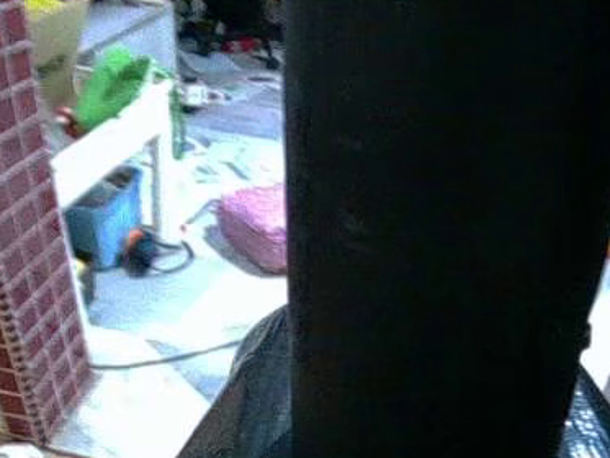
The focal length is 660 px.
Figure out the depth difference between the spot at pixel 71,318 and the closer spot at pixel 8,259
Answer:
7.2 inches.
Figure out the depth difference between the spot at pixel 198,234 and the closer spot at pixel 146,383
Answer:
17.1 inches.
Figure out the depth difference between the spot at pixel 180,265 and the closer spot at pixel 33,296
Answer:
21.2 inches.
Estimate the camera's range to the spot at pixel 58,314.
Answer:
41.8 inches.
